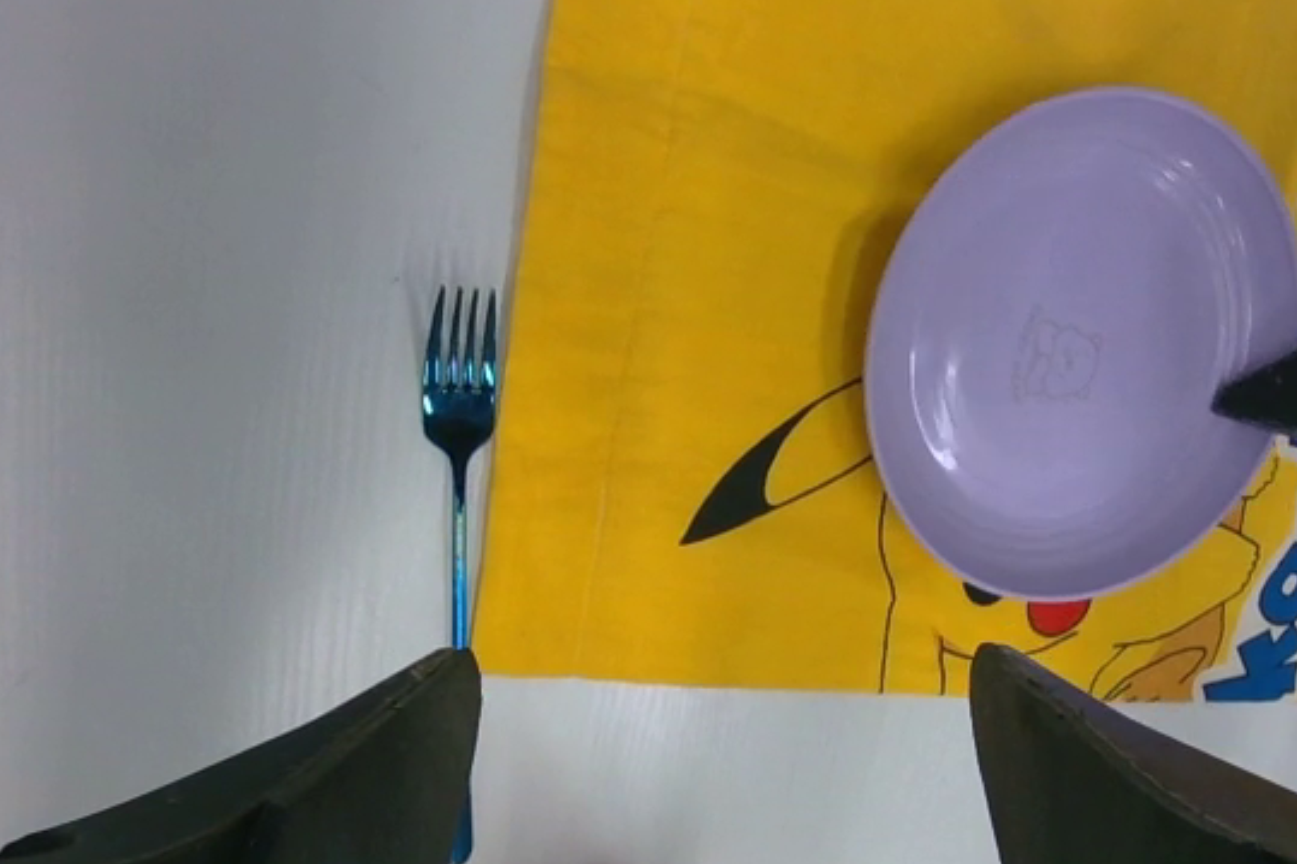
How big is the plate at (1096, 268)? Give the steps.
True span ≈ 20.7 cm
Edges: (1005, 592), (1157, 92)
Span in the image = √((1157 − 1005)² + (592 − 92)²) = 523 px
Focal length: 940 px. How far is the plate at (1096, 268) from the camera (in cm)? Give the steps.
Distance from the camera = focal length × true span ÷ span in the image = 940 × 20.7 ÷ 523 = 37.2 cm
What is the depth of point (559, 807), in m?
0.37
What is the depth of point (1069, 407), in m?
0.41
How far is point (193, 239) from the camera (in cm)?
27.6
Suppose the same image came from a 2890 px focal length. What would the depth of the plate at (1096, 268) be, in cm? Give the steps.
Distance from the camera = focal length × true span ÷ span in the image = 2890 × 20.7 ÷ 523 = 114.4 cm
